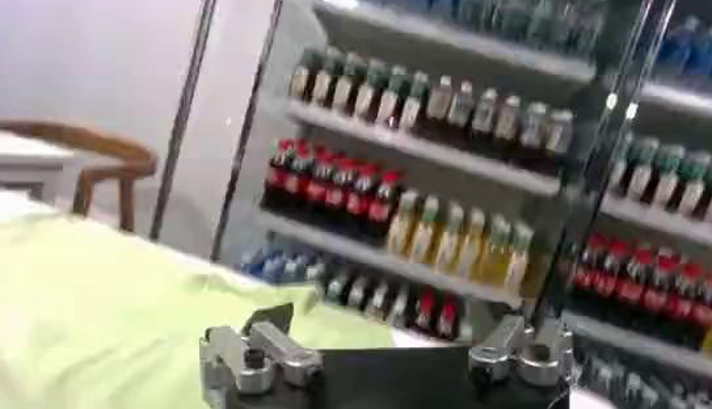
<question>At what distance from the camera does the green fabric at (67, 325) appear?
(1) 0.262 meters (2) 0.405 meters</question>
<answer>(2) 0.405 meters</answer>
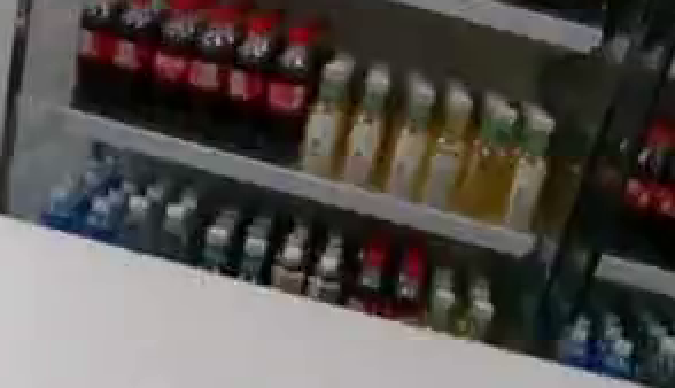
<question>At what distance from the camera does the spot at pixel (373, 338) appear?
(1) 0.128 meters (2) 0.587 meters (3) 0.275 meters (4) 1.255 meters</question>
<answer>(2) 0.587 meters</answer>
